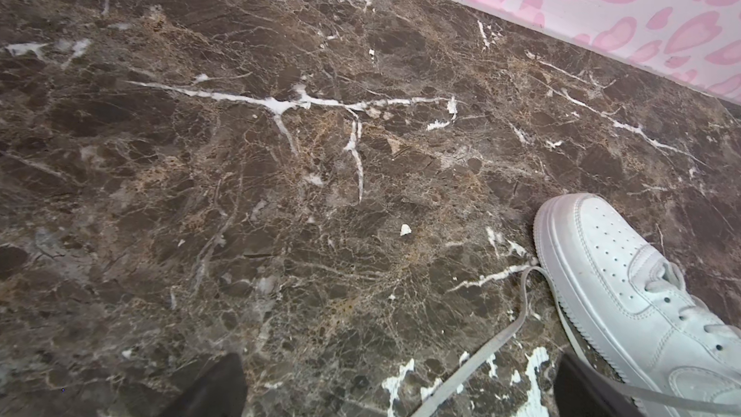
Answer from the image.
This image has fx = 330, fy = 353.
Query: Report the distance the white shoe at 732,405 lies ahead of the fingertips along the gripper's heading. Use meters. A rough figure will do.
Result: The gripper's remaining advance to be level with the white shoe at 732,405 is 0.06 meters.
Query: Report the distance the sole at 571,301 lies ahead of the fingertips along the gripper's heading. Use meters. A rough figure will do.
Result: The gripper's remaining advance to be level with the sole at 571,301 is 0.15 meters.
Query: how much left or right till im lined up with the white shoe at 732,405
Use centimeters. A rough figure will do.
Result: Seen from the wrist camera, the white shoe at 732,405 is offset from the fingertips by 22 centimeters to the right.
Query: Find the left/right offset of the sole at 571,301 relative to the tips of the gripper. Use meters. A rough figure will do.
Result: The side-to-side move that centers the gripper on the sole at 571,301 is 0.15 meters to the right.
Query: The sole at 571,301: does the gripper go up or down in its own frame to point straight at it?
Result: In the gripper's own frame, the vertical direction toward the sole at 571,301 is down.
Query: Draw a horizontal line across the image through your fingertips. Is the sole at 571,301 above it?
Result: Yes.
